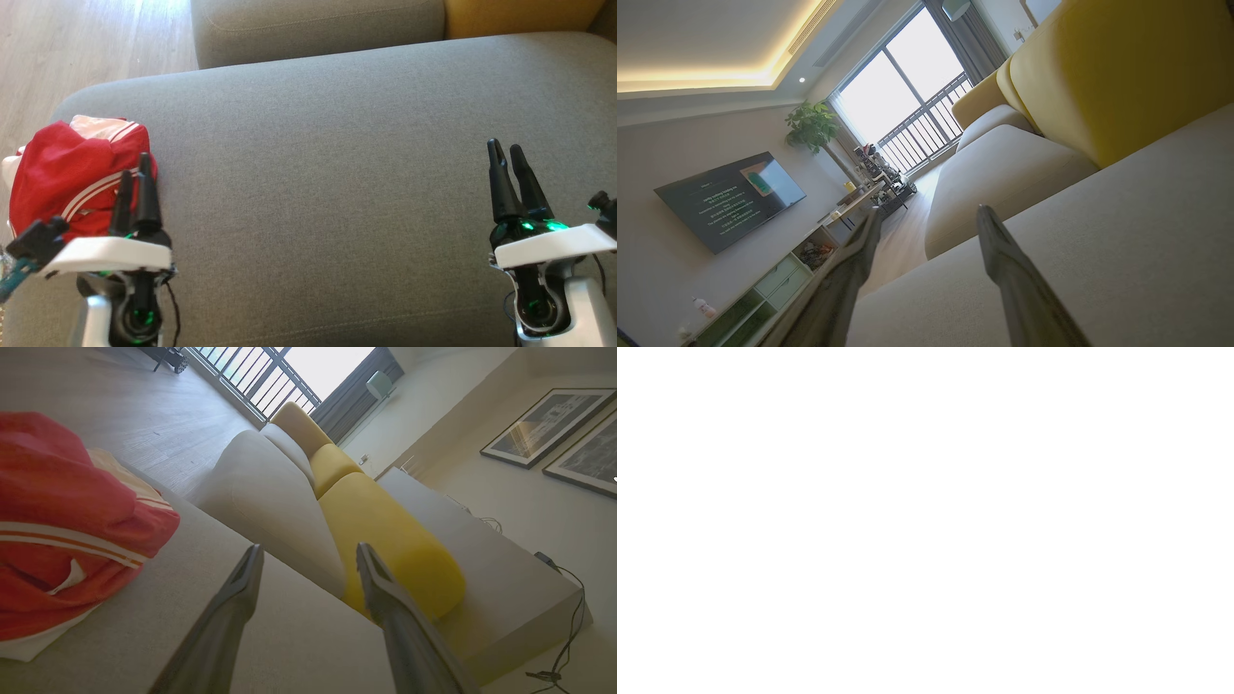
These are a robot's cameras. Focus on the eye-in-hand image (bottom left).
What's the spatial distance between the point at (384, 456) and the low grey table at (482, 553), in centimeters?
124.9 centimeters or so.
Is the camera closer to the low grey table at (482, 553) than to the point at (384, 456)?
yep
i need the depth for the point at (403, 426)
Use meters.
Around 2.084 meters.
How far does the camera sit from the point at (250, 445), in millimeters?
Roughly 1104 millimeters from the viewpoint.
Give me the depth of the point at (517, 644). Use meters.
Depth: 0.691 meters.
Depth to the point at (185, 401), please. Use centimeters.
Approximately 183.7 centimeters.
